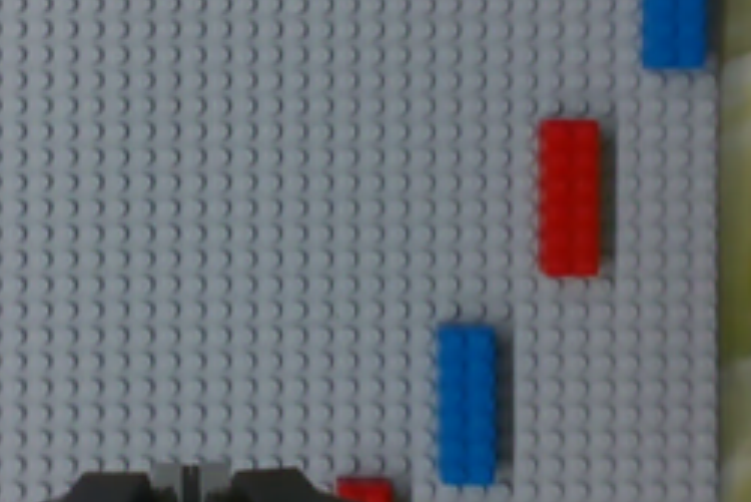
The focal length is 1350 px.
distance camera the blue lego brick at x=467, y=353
41.4 cm.
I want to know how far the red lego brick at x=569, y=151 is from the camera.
41.2 cm.
